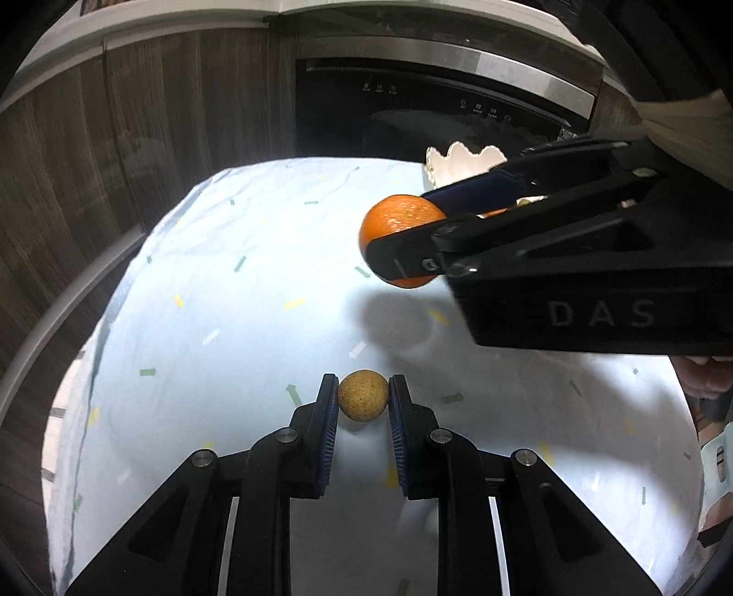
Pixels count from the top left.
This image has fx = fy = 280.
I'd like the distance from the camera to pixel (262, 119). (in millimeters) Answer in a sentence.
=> From the viewpoint of this photo, pixel (262, 119) is 486 mm away.
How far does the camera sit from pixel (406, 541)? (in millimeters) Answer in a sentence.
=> From the viewpoint of this photo, pixel (406, 541) is 98 mm away.
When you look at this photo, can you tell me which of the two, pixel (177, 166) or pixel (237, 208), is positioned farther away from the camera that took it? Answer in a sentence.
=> Out of pixel (177, 166) and pixel (237, 208), the one further from the camera is pixel (177, 166).
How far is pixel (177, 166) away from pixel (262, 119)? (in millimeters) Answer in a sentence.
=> The estimated distance from pixel (262, 119) to pixel (177, 166) is 236 mm.
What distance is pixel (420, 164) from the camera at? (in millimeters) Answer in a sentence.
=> The distance from the camera to pixel (420, 164) is 375 mm.
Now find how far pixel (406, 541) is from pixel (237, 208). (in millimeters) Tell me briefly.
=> Straight-line distance, pixel (237, 208) to pixel (406, 541): 312 mm.
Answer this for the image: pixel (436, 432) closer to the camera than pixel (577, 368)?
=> Yes
